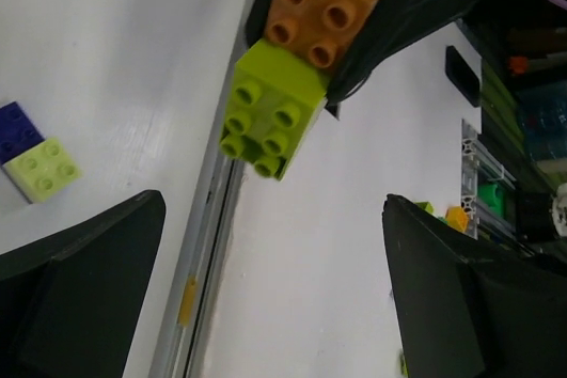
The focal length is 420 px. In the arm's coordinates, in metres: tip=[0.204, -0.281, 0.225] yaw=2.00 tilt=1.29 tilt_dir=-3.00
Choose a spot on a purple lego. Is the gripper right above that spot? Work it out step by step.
Purple lego: at (5, 131)
Spot straight below the gripper: (69, 238)
Gap right in the picture ≈ -0.053 m
Gap up in the picture ≈ 0.065 m
Picture right, in the arm's axes = (cos(yaw), sin(yaw)) = (cos(2.00), sin(2.00)) = (-0.416, 0.909)
Picture up, in the arm's axes = (-sin(yaw), cos(yaw)) = (-0.909, -0.416)
Move = gap right × picture right + gap up × picture up = -0.053 × (-0.416, 0.909) + 0.065 × (-0.909, -0.416) = (-0.037, -0.075) m
Target = tip + move = (0.204, -0.281) + (-0.037, -0.075) = (0.167, -0.356) m
Distance to move = √((-0.037)² + (-0.075)²) = 0.084 m
Lined up (within 0.02 m)? 0.084 ≥ 0.02, so no
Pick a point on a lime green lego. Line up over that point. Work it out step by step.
Lime green lego: at (42, 171)
Spot straight below the gripper: (69, 238)
Gap right in the picture ≈ -0.032 m
Gap up in the picture ≈ 0.039 m
Picture right, in the arm's axes = (cos(yaw), sin(yaw)) = (cos(2.00), sin(2.00)) = (-0.416, 0.909)
Picture up, in the arm's axes = (-sin(yaw), cos(yaw)) = (-0.909, -0.416)
Move = gap right × picture right + gap up × picture up = -0.032 × (-0.416, 0.909) + 0.039 × (-0.909, -0.416) = (-0.022, -0.045) m
Target = tip + move = (0.204, -0.281) + (-0.022, -0.045) = (0.182, -0.326) m
Distance to move = √((-0.022)² + (-0.045)²) = 0.050 m
Lined up already (within 0.02 m)? 0.050 ≥ 0.02, so no
